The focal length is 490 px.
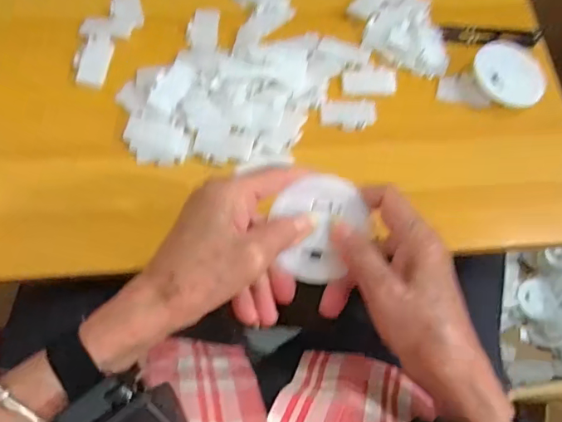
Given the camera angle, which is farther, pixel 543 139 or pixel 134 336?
pixel 543 139

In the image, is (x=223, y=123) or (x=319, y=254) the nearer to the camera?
(x=319, y=254)

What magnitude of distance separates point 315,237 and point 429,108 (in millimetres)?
185

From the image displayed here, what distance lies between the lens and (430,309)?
27.0 cm

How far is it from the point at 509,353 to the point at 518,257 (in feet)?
0.539

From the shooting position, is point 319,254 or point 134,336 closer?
point 134,336

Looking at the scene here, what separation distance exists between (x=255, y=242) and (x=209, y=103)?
192mm

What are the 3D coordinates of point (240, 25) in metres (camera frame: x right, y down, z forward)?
(-0.038, -0.176, 0.467)

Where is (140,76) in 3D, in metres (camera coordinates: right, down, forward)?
(-0.125, -0.120, 0.443)

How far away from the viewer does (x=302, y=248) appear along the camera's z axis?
12.62 inches

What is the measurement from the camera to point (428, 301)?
272mm

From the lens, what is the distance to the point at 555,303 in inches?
32.12

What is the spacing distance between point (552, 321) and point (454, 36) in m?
0.567

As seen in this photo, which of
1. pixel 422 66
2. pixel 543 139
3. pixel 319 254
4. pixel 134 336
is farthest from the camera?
pixel 422 66

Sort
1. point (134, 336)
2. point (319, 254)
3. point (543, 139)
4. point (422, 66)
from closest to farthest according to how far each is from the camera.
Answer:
point (134, 336) → point (319, 254) → point (543, 139) → point (422, 66)

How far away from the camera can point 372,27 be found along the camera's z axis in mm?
461

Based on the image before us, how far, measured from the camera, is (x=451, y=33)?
47.2cm

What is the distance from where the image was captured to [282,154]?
41.0 cm

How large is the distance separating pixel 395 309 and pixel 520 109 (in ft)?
0.810

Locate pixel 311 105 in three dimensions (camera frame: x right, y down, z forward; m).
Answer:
(0.027, -0.092, 0.429)

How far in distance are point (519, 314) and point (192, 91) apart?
2.209 feet

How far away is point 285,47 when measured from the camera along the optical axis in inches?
17.81

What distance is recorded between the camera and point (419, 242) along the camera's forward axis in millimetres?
286
